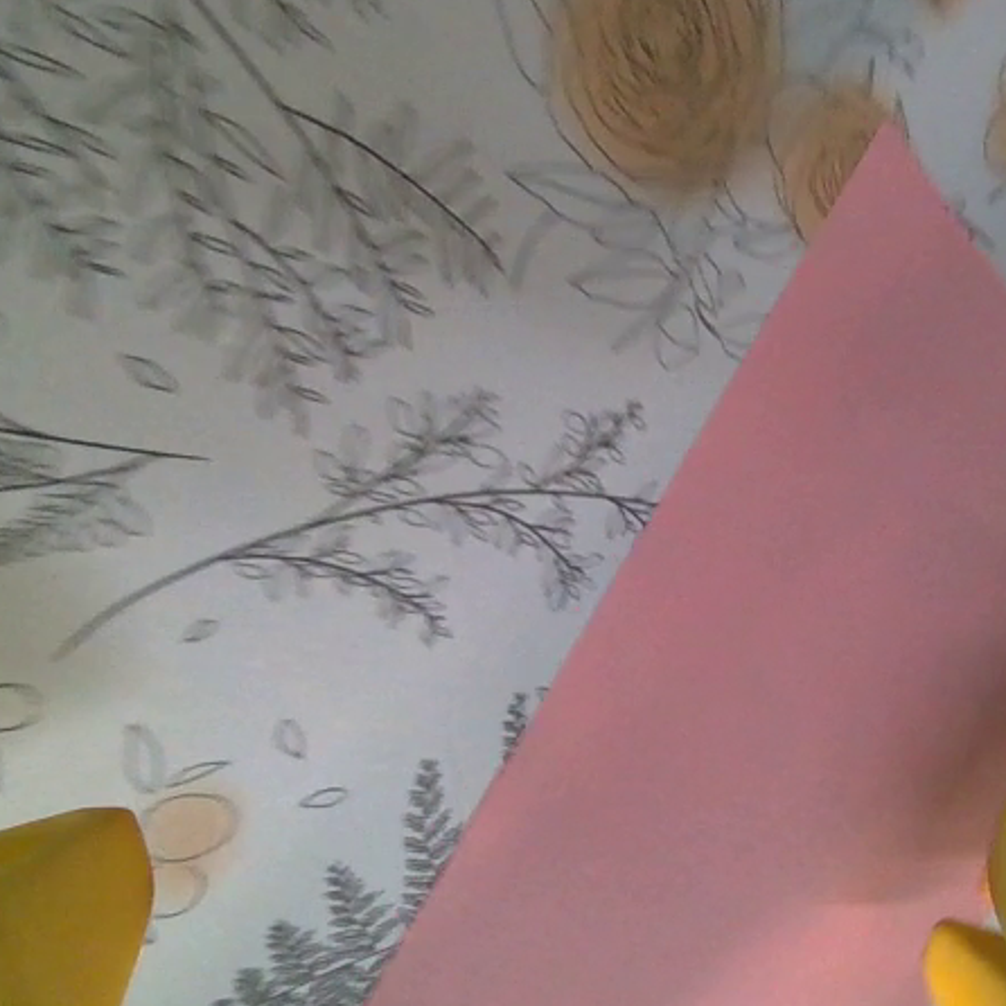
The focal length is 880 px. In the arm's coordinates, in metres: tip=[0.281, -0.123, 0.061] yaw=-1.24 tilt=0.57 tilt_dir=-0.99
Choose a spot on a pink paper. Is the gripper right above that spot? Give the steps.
Pink paper: at (883, 610)
Spot straight below the gripper: (398, 671)
Gap right in the picture: about 0.109 m
Gap up in the picture: about -0.016 m, after correcting for the viewing angle (in raw pixels, the point is above the landing spot)
Picture right, in the arm's axes = (cos(yaw), sin(yaw)) = (cos(-1.24), sin(-1.24)) = (0.325, -0.946)
Picture up, in the arm's axes = (-sin(yaw), cos(yaw)) = (0.946, 0.325)
Move = gap right * picture right + gap up * picture up = 0.109 * (0.325, -0.946) + (-0.016) * (0.946, 0.325) = (0.020, -0.108) m
Target = tip + move = (0.281, -0.123) + (0.020, -0.108) = (0.301, -0.231) m
Distance to move = sqrt(0.020^2 + (-0.108)^2) = 0.110 m
Lined up (within 0.02 m)? 0.110 >= 0.02, so no
